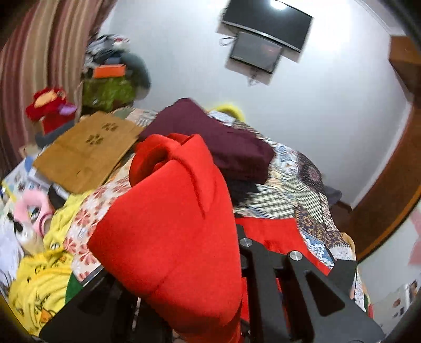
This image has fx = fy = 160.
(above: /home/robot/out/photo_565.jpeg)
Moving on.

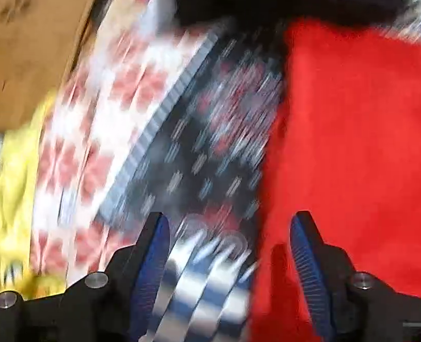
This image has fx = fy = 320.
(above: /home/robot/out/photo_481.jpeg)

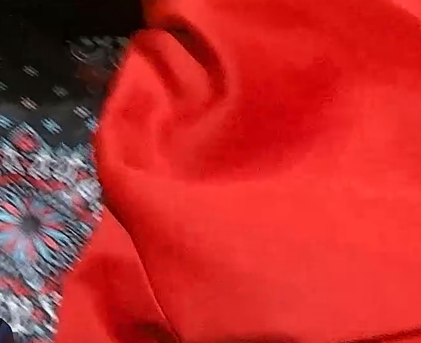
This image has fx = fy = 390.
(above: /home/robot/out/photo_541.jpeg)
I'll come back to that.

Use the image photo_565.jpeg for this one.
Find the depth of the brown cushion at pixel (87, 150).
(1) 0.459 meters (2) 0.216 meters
1
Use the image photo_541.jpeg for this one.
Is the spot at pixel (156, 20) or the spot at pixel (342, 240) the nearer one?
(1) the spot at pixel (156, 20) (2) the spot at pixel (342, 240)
2
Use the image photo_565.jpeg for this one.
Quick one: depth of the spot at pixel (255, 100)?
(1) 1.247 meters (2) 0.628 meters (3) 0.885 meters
1
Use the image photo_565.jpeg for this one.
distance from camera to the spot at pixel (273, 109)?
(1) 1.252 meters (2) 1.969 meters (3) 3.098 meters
1
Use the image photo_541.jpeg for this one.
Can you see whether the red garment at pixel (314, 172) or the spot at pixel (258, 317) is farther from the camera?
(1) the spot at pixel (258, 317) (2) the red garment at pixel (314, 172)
2
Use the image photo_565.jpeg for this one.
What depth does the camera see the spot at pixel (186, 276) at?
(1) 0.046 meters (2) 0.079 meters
1
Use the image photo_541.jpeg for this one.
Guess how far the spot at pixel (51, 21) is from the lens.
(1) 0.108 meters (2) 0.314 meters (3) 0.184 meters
3
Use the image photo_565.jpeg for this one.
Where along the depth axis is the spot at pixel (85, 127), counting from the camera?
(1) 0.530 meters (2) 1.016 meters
1
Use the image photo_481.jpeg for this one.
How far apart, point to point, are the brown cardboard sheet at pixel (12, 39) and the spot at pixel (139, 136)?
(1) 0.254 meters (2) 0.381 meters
2
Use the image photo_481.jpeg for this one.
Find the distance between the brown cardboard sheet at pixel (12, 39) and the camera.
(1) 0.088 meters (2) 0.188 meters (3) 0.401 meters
3
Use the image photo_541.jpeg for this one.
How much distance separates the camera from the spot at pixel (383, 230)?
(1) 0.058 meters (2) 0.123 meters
2
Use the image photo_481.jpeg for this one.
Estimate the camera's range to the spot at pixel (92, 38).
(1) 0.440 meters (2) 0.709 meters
1
